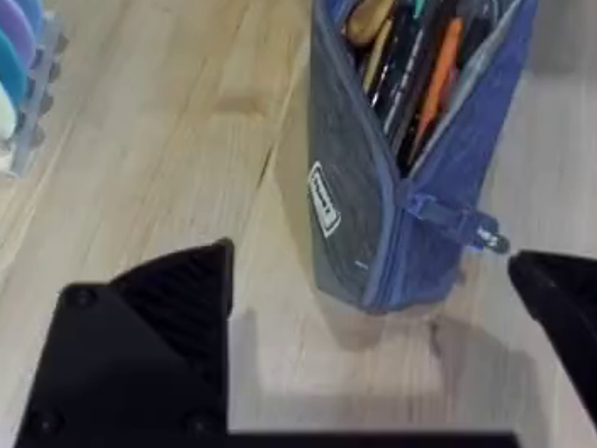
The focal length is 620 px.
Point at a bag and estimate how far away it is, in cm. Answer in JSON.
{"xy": [396, 223], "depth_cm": 28.4}
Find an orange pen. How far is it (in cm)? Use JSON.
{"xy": [448, 50], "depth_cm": 37.4}
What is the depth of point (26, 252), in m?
0.39
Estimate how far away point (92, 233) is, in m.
0.39
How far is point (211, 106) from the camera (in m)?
0.41
